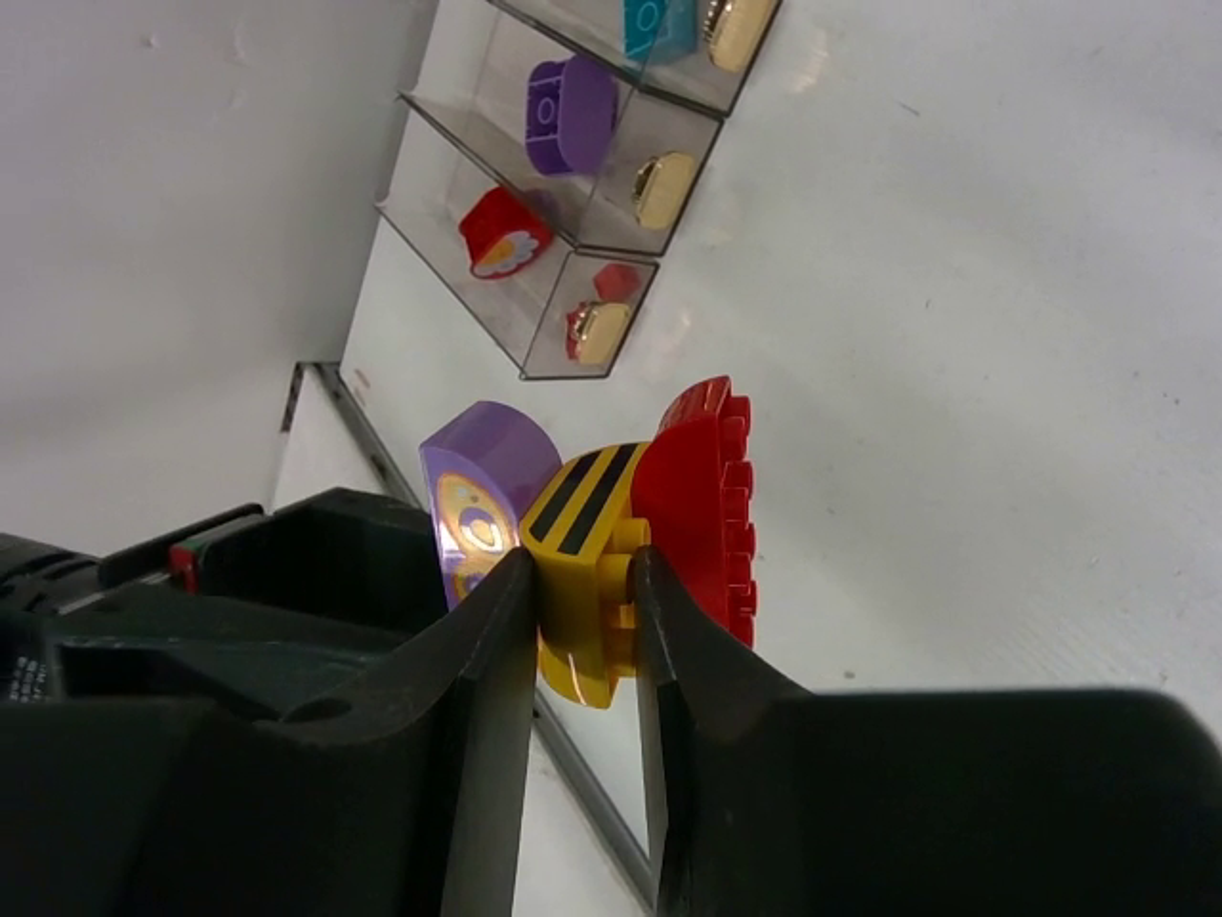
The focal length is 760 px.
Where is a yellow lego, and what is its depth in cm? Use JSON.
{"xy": [579, 530], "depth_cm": 14.6}
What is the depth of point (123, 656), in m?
0.163
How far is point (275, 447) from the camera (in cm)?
84.7
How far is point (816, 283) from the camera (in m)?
0.353
